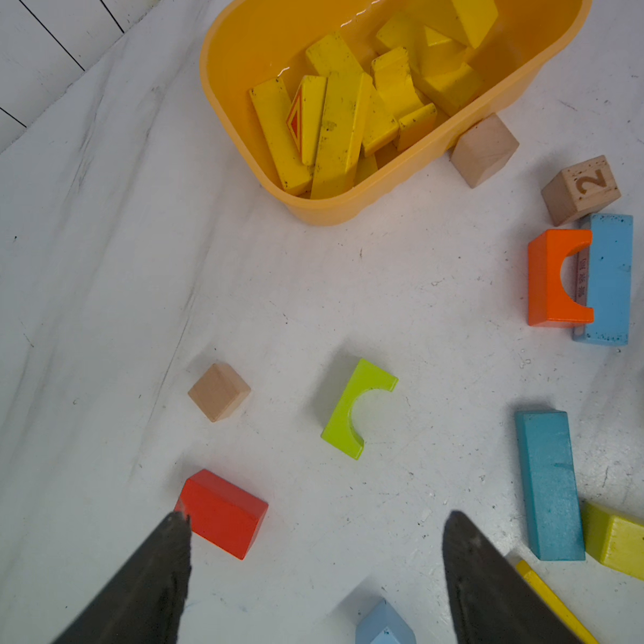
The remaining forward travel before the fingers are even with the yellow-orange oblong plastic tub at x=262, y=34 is 11.1 inches.
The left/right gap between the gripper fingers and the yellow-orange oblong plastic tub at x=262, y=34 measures 1.3 inches left.
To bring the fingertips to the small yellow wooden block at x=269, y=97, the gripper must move 1.1 inches left, 4.3 inches up and 10.9 inches forward.
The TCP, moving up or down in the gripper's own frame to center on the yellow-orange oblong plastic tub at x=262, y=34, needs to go 5.9 inches up.
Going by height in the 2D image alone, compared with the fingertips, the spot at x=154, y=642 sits lower.
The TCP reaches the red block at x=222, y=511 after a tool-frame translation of 2.3 inches left, 5.3 inches down and 4.2 inches forward.
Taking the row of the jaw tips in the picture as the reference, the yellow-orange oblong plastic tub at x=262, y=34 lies above it.
